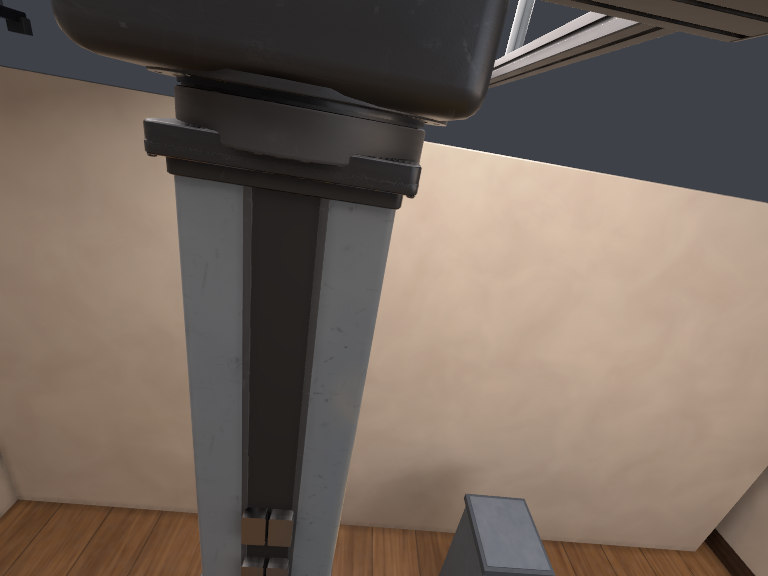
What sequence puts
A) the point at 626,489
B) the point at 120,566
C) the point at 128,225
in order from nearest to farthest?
the point at 128,225 < the point at 120,566 < the point at 626,489

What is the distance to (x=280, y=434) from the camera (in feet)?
1.087

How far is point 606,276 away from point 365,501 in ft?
5.960

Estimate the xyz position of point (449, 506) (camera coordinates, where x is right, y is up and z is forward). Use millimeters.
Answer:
(401, -1336, 2207)

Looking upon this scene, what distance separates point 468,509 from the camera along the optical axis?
1.672 m

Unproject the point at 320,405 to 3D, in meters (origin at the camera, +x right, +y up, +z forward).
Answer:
(-0.056, -0.104, 0.320)

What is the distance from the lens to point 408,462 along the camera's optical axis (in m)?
2.040

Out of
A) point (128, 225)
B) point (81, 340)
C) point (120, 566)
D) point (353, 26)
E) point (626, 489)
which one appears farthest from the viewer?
point (626, 489)

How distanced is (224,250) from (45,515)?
9.297 ft

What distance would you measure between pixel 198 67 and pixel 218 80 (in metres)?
0.013

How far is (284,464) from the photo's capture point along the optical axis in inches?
13.68

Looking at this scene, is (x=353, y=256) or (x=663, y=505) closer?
(x=353, y=256)

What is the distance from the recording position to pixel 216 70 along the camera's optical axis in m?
0.187

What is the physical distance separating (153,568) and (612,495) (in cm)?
263.0

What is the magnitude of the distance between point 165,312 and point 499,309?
1500 mm

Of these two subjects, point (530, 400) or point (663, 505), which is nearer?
point (530, 400)

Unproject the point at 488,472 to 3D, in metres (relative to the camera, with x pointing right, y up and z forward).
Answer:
(0.606, -1.069, 2.092)

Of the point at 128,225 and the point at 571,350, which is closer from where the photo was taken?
the point at 128,225

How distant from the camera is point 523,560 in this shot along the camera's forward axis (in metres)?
1.489

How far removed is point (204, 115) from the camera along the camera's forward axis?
0.711 feet

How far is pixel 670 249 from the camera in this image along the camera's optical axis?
5.079 feet

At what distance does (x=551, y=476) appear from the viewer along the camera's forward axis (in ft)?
6.957

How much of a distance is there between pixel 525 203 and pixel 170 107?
1.366m
